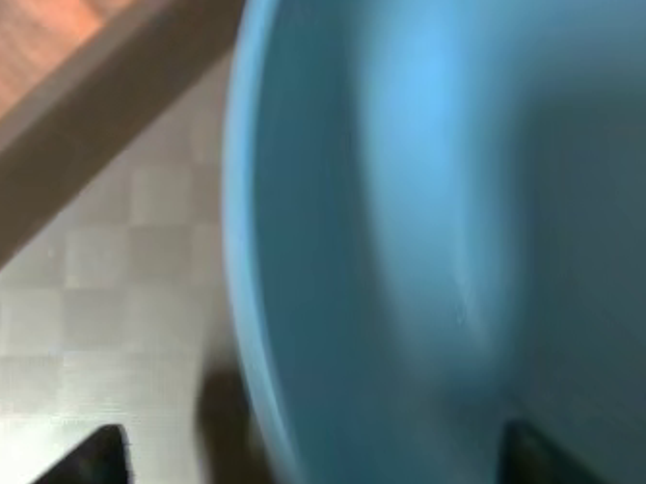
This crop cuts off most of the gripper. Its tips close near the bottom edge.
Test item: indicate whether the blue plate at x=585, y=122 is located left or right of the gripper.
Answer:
right
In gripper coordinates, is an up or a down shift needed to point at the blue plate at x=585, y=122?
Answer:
up
